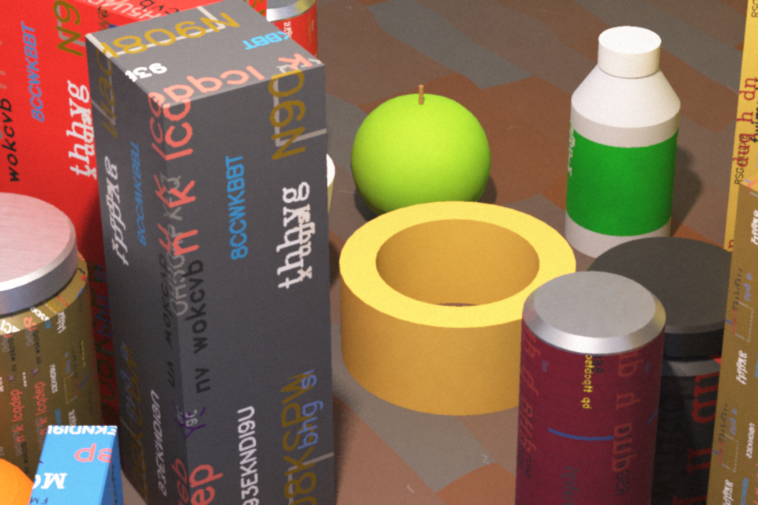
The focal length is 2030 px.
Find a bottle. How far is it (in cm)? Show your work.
Pixel: (621, 146)
Endpoints: (569, 139), (677, 145)
Size in the image = sqrt((677 - 569)^2 + (145 - 139)^2) = 108 px
Real size: about 5.3 cm
Distance from the camera = focal length * real size / size in the image = 2030 * 5.3 / 108 = 99.6 cm
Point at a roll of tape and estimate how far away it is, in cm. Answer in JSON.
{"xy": [439, 271], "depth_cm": 98.5}
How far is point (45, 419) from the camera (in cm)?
82.4
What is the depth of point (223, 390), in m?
0.79
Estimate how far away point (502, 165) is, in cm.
111.1
